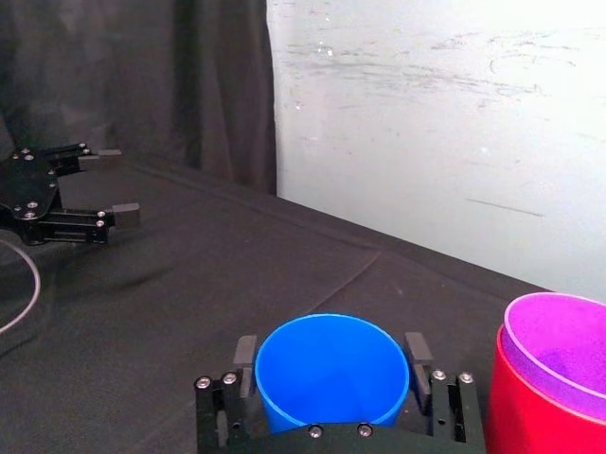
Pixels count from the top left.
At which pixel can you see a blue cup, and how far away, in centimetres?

(x=330, y=369), 19.1 cm

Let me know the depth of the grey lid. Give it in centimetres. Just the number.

Can't see any grey lid

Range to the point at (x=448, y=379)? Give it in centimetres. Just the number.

15.1

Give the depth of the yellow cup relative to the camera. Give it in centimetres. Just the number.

Not in frame

